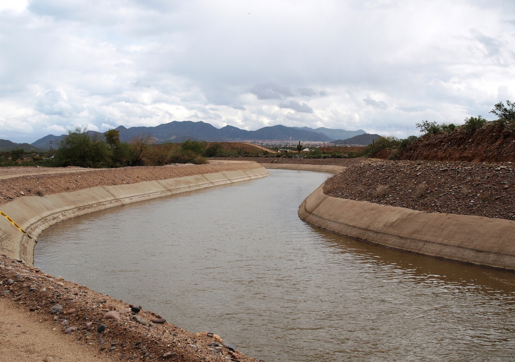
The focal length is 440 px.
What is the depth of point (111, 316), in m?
7.633
